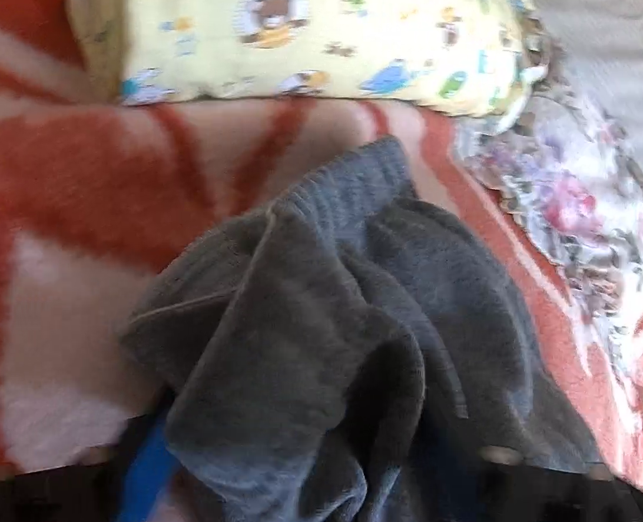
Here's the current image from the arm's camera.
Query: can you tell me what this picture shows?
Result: a crumpled dark grey garment lies on a red and pale pink blanket, with a yellow cartoon-print pillow behind it and a floral fabric off to the right.
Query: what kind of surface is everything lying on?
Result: it looks like a bed covered with a soft patterned blanket.
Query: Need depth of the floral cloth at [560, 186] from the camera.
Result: 309 millimeters.
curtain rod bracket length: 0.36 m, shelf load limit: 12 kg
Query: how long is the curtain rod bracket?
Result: 0.36 m
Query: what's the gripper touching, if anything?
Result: a dark grey piece of clothing
